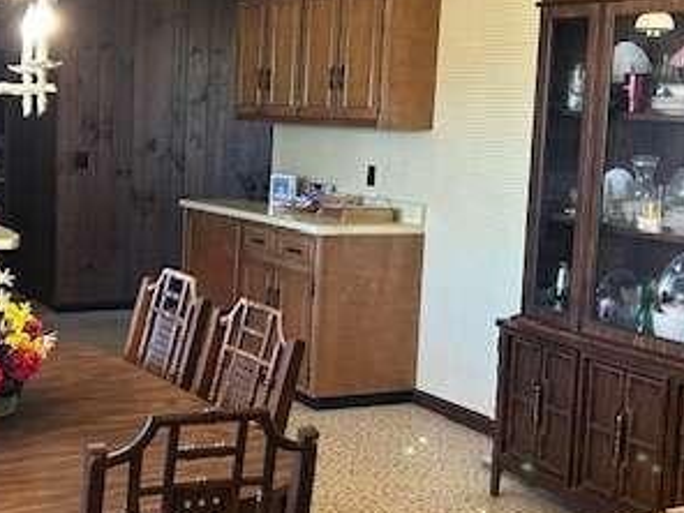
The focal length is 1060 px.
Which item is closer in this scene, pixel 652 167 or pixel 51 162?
pixel 652 167

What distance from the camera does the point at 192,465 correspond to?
7.26ft

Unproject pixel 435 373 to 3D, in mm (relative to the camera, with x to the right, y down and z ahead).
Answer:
(461, 585, 5454)

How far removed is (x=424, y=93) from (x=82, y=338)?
2703mm

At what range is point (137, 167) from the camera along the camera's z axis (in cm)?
748

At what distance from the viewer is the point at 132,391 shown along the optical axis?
2795 millimetres

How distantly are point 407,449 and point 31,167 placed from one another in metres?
4.02

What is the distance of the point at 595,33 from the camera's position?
3.96m

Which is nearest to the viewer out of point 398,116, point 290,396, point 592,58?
point 290,396

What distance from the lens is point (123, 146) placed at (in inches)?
291

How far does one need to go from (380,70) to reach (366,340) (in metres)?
1.35

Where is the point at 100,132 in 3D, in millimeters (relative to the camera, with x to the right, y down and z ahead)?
(-1688, -865, 7290)

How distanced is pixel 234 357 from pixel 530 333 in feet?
5.72

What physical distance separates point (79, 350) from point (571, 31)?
2194mm

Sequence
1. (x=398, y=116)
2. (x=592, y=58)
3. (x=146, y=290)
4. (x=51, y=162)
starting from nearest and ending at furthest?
(x=146, y=290), (x=592, y=58), (x=398, y=116), (x=51, y=162)

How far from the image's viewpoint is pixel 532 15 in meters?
4.81

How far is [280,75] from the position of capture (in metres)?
6.01

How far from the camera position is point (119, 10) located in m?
7.26

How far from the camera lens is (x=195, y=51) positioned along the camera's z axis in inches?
300

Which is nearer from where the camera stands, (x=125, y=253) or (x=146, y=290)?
(x=146, y=290)

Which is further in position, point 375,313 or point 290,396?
point 375,313

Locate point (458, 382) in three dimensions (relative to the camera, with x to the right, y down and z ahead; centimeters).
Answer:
(56, 61, 530)

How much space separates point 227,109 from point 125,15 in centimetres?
104
